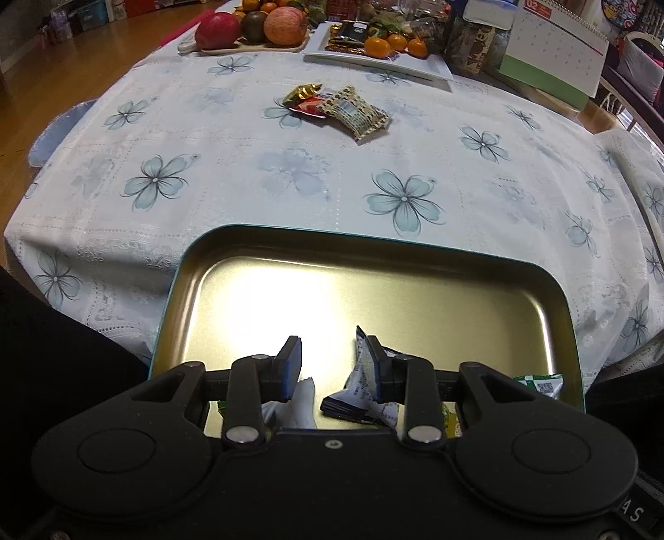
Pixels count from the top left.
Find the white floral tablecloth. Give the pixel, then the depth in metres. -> (290,174), 0.29 m
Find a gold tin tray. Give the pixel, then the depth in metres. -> (316,290), 0.23 m
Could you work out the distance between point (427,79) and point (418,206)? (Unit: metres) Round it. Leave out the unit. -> 0.31
